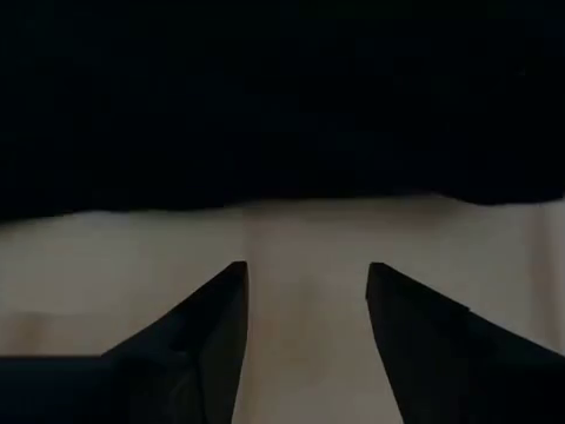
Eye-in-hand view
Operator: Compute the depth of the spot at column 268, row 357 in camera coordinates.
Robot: About 14.0cm.
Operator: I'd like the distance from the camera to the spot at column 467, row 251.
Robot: About 16.0cm.
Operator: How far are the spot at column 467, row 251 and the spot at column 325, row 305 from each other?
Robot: About 6.6cm.
